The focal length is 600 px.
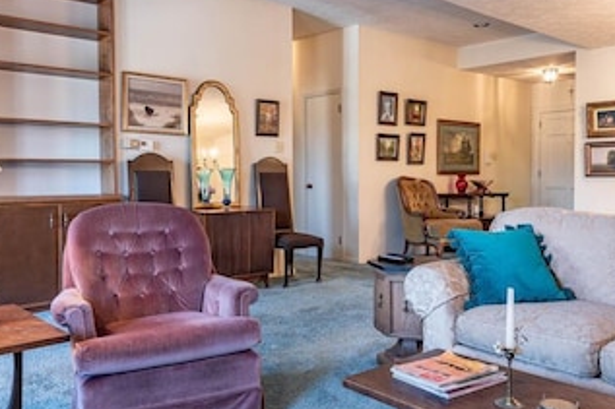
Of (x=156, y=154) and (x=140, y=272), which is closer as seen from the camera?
(x=140, y=272)

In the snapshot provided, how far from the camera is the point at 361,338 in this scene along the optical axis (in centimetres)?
380

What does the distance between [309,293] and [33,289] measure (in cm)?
219

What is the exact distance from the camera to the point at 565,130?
29.4ft

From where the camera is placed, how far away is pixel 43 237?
14.3 ft

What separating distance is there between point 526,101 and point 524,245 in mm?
7010

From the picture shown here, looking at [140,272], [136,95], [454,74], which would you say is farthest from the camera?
[454,74]

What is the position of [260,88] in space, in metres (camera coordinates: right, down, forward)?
(-0.47, -1.18, 6.00)

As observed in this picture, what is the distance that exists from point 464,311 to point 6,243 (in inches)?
126

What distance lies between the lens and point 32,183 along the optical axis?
4731 millimetres

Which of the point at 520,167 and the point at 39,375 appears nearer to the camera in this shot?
the point at 39,375

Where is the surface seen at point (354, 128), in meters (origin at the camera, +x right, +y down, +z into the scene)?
(0.53, -0.87, 6.85)

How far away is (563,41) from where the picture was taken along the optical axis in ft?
21.8

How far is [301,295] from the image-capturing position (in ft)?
16.7

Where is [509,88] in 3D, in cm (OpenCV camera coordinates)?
(298, -173, 889)

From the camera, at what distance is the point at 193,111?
5.45 meters

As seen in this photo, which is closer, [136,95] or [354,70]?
[136,95]

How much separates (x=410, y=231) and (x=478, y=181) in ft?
6.13

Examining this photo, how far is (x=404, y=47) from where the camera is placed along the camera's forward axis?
7.33 metres

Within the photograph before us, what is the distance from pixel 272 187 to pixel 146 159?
136 centimetres

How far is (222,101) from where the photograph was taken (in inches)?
223

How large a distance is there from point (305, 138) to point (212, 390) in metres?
5.54

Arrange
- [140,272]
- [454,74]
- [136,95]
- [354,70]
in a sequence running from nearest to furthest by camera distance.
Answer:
[140,272] < [136,95] < [354,70] < [454,74]
